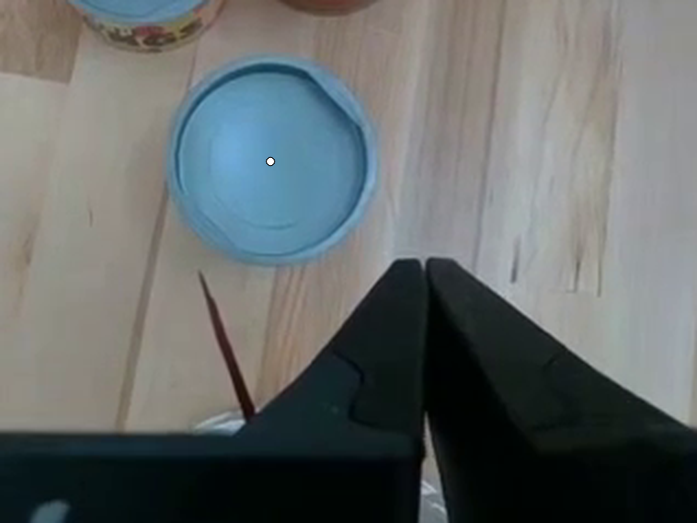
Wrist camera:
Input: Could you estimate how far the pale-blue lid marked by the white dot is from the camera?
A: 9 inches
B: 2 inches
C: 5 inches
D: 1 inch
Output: A
